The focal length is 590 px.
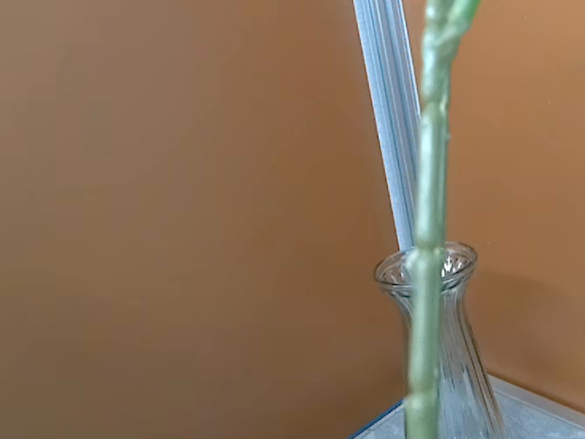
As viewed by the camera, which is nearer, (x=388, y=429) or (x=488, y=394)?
(x=488, y=394)

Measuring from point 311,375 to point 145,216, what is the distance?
268 millimetres

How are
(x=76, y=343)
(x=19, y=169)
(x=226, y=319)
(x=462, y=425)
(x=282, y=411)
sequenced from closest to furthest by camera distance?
1. (x=462, y=425)
2. (x=19, y=169)
3. (x=76, y=343)
4. (x=226, y=319)
5. (x=282, y=411)

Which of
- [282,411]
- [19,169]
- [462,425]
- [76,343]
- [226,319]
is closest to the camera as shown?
[462,425]

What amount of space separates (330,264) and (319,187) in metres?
0.091

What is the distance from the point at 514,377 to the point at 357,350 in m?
0.204

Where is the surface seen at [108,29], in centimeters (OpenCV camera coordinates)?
(-16.3, -16.7, 58.8)

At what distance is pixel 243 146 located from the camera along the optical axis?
2.170ft

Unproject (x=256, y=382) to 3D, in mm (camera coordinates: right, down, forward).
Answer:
(-33, 172, 699)

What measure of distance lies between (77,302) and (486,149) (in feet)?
1.434

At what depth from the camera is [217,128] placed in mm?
647

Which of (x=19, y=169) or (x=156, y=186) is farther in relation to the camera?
(x=156, y=186)

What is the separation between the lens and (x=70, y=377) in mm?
610

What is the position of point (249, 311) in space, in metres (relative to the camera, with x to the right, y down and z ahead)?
(-0.042, 0.095, 0.686)

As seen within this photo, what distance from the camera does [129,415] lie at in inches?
25.12

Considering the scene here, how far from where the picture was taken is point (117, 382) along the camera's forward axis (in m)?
0.629

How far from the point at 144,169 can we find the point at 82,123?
66 millimetres

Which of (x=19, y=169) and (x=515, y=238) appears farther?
(x=515, y=238)

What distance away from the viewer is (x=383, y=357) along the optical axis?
0.782m

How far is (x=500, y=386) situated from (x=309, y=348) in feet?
0.796

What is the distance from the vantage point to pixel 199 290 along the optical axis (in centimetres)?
65.7

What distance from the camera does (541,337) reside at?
65.5 cm

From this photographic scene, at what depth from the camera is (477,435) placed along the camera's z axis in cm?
53.5
